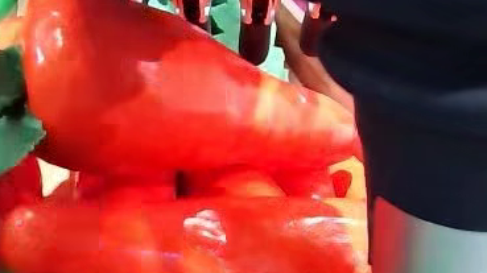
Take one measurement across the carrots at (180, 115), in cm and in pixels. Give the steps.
Actual span ≈ 3.7 cm
Edge pixels: (161, 174), (207, 36)
Apparent span = √((207 − 161)² + (174 − 36)²) = 145 px
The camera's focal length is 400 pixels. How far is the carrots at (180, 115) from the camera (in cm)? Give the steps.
Depth = focal length × actual span / apparent span = 400 × 3.7 / 145 = 10.2 cm
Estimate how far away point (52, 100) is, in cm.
8.4
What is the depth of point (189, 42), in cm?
9.9
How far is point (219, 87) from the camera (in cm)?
9.9
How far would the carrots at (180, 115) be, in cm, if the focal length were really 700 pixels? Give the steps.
Depth = focal length × actual span / apparent span = 700 × 3.7 / 145 = 17.9 cm
